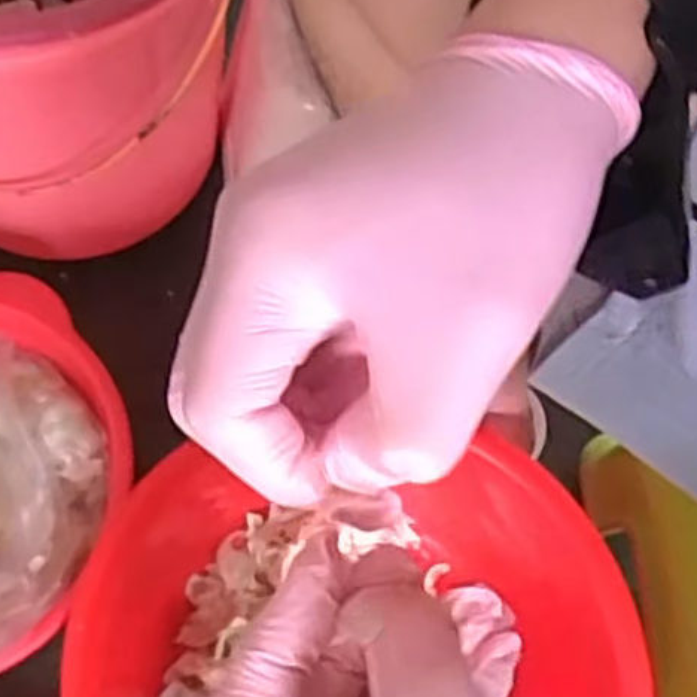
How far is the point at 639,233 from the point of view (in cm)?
28.2

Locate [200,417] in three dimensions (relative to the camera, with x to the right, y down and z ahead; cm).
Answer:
(-3.4, 1.6, 22.3)

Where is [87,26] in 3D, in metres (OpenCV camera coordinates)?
(-0.141, -0.174, 0.515)

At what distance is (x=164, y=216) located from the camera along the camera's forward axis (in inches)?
31.82

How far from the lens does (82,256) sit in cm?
80.8

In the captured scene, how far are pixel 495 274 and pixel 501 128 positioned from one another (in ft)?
0.117

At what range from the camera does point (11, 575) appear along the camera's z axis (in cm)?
64.1

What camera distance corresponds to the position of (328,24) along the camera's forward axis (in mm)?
453

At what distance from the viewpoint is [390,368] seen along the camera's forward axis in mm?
206

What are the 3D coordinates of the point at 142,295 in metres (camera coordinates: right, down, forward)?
(-0.183, -0.048, 0.850)

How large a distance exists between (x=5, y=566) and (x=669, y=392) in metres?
0.437

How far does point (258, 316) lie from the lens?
217 millimetres

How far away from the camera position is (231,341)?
21.9 centimetres

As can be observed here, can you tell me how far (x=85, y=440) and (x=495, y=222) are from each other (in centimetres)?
50.7

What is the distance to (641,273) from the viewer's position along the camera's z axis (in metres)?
0.292
